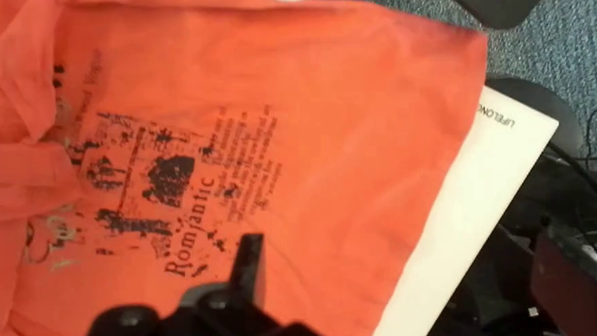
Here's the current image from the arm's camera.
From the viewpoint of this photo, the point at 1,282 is 445 mm away.
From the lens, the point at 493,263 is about 1222 mm away.
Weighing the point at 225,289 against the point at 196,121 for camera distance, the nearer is the point at 225,289.
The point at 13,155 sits 395 mm from the camera.
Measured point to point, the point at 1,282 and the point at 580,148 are 1244 mm apart.
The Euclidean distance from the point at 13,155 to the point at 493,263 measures 1113 mm.
